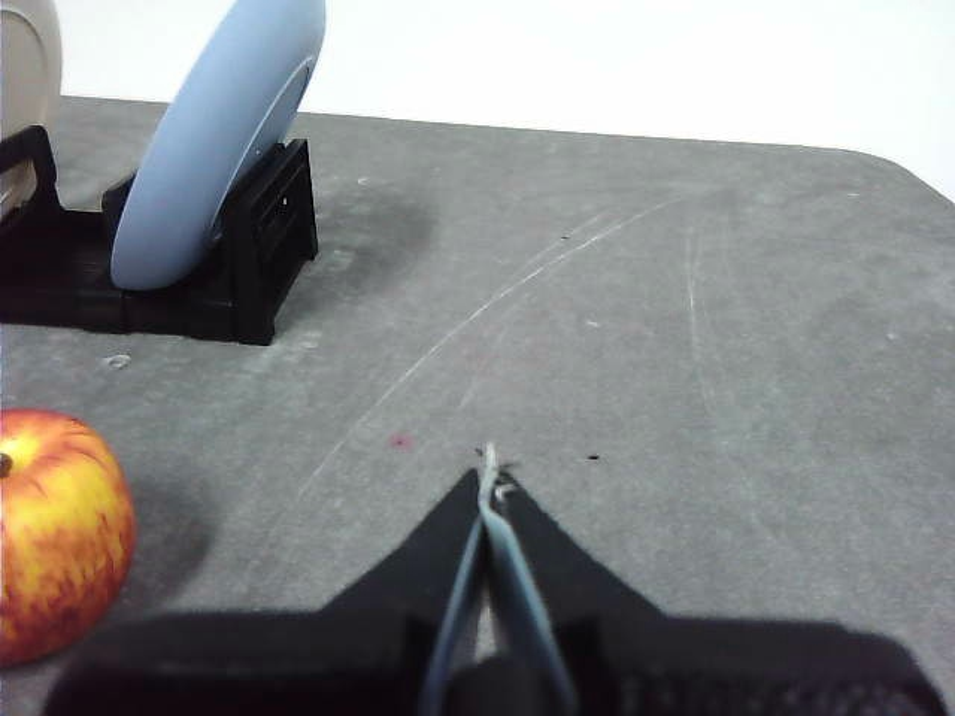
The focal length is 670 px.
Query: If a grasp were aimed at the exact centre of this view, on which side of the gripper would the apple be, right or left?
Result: left
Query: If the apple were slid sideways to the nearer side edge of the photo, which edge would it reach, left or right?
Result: left
